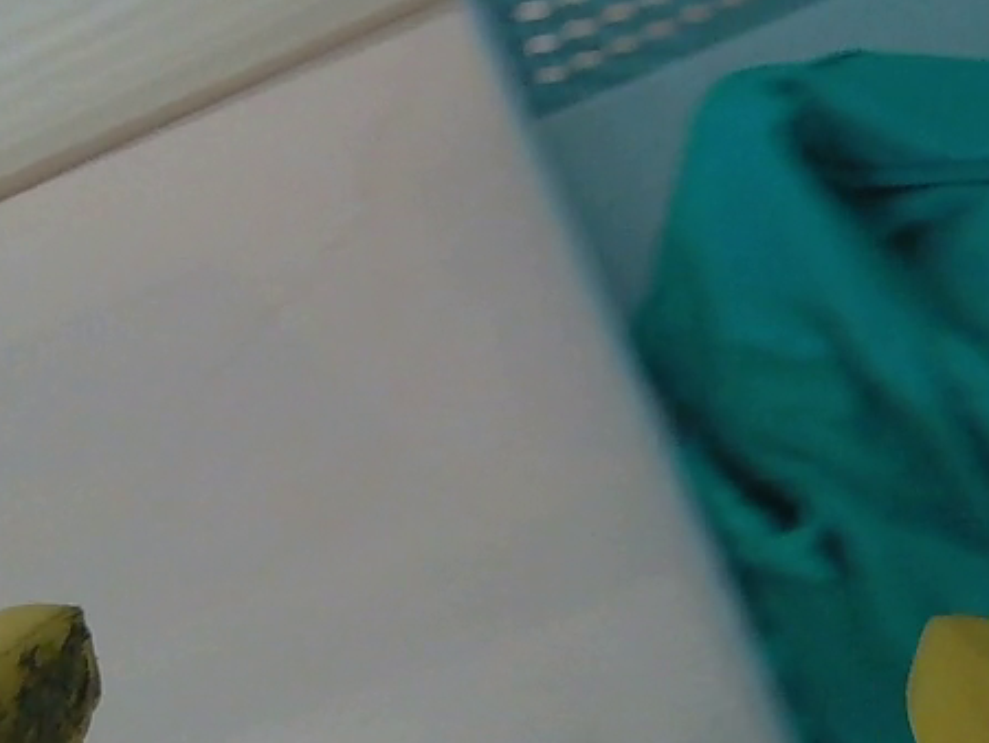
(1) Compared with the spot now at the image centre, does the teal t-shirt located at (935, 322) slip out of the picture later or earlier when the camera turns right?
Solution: Later
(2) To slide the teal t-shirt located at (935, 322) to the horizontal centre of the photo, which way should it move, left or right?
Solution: Left
